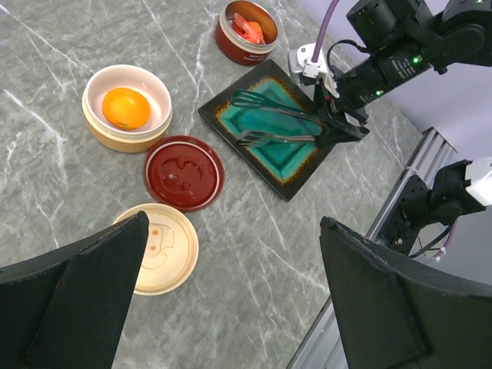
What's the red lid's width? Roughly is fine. 118 mm
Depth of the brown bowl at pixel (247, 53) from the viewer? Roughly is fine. 547 mm
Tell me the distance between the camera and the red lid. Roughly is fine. 451 mm
